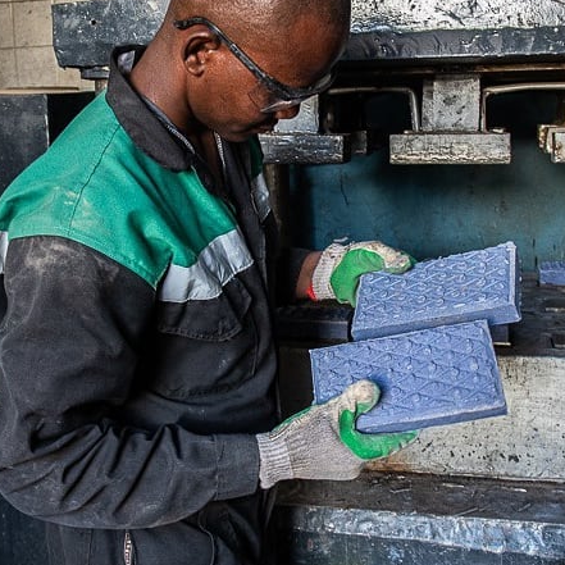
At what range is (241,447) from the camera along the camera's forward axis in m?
1.22

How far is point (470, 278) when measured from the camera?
1.52 metres

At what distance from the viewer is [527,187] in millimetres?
2649

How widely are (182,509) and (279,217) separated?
1.30 metres

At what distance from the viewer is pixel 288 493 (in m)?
1.63

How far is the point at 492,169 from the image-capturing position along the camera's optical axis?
105 inches

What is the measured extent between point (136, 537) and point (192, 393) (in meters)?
0.22

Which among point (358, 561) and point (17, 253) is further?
point (358, 561)

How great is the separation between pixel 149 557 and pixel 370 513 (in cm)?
46

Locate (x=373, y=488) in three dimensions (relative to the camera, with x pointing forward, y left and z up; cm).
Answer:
(166, -17, -39)

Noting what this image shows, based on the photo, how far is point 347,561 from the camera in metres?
1.57

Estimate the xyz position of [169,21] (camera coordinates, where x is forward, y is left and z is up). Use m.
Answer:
(1.21, 0.16, 0.37)

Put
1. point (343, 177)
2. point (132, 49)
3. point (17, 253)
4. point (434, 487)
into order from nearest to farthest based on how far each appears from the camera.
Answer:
1. point (17, 253)
2. point (132, 49)
3. point (434, 487)
4. point (343, 177)

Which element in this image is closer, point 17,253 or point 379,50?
point 17,253

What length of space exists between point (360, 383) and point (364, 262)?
0.48 m

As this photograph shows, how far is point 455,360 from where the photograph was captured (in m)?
1.32

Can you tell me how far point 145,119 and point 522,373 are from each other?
2.80 ft

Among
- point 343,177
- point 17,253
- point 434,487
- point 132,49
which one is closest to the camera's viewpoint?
point 17,253

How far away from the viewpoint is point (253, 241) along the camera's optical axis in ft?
4.55

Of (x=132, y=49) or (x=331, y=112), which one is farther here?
(x=331, y=112)

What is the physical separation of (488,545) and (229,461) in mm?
554

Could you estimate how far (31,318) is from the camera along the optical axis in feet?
3.45

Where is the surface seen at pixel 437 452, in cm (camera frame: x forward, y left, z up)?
(169, -30, -33)
